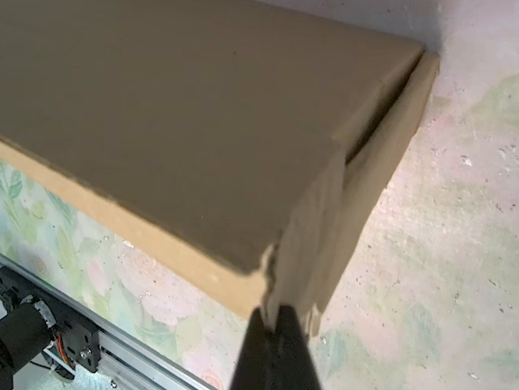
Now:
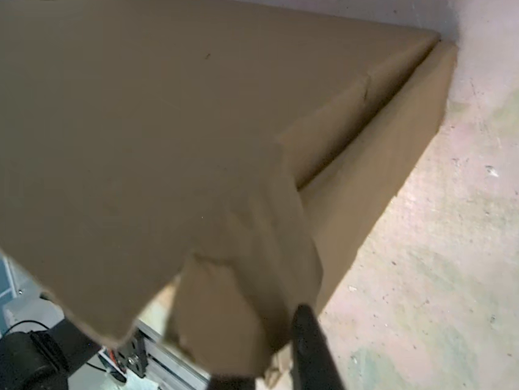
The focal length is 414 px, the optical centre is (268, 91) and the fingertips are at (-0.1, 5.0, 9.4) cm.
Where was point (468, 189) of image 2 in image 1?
[443, 177]
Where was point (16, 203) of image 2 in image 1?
[106, 165]
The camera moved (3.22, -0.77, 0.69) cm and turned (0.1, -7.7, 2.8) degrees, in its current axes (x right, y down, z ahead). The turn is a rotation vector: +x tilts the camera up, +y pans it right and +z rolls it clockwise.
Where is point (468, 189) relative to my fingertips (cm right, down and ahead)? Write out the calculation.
In image 1: (443, 177)
Lens distortion: small
Corrected for the turn = (443, 177) rotated by (-0.1, 7.7, -2.8) degrees = (517, 173)
Disparity in x = 517 - 468 = 49 px
Pixels from centre = 517 - 268 = 249 px
Depth = (focal length * move right - pixels from centre * move ahead) / disparity = (414 * 3.22 - 249 * 0.69) / 49 = (1333.08 - 171.81) / 49 = 1161.27 / 49 = 23.7 cm
Right of the camera ≈ 11.4 cm
Down from the camera ≈ 5.2 cm
From the fingertips = (right, down, depth) - fingertips = (11.4, 5.2, 23.7) - (-0.1, 5.0, 9.4) = (11.5, 0.2, 14.3) cm
Is that point where the fingertips would close? no
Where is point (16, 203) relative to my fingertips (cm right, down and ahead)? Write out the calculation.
In image 1: (106, 165)
Lens distortion: small
Corrected for the turn = (106, 165) rotated by (-0.1, 7.7, -2.8) degrees = (171, 169)
Disparity in x = 171 - 16 = 155 px
Pixels from centre = 171 - 268 = -97 px
Depth = (focal length * move right - pixels from centre * move ahead) / disparity = (414 * 3.22 - (-97) * 0.69) / 155 = (1333.08 - (-66.93)) / 155 = 1400.01 / 155 = 9.0 cm
Right of the camera = (x - centre x) * depth / focal length = (16 - 268) * 9.0 / 414 = -5.5 cm
Down from the camera = (y - centre y) * depth / focal length = (203 - 91) * 9.0 / 414 = 2.4 cm
From the fingertips = (right, down, depth) - fingertips = (-5.5, 2.4, 9.0) - (-0.1, 5.0, 9.4) = (-5.4, -2.6, -0.4) cm
Is that point where the fingertips would close? no
